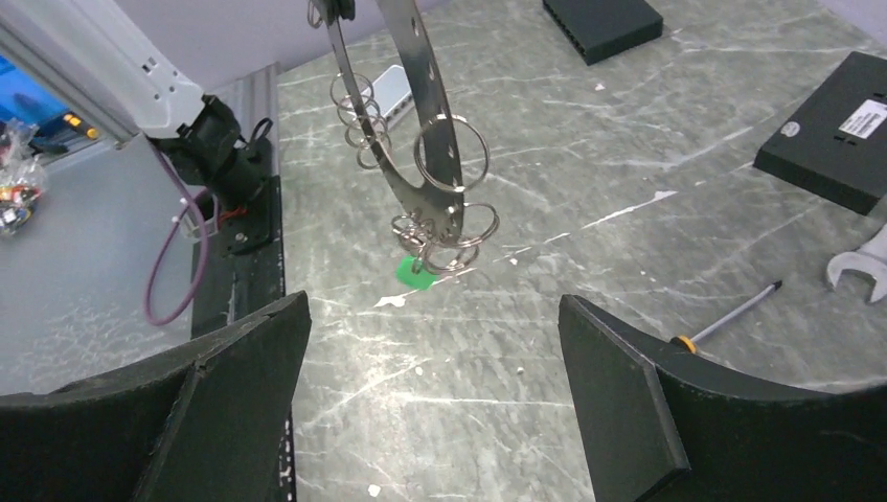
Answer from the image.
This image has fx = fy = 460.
Query: Fingertips: closer than 28 inches to the black box at (823, 154)? Return a boolean.
Result: true
Query: so is the silver open-ended wrench at (863, 260) left of the tool tip or what
Return a boolean.
Result: false
Query: Along the direction of approach, how far does the silver open-ended wrench at (863, 260) lie ahead of the tips?
Result: 5.8 inches
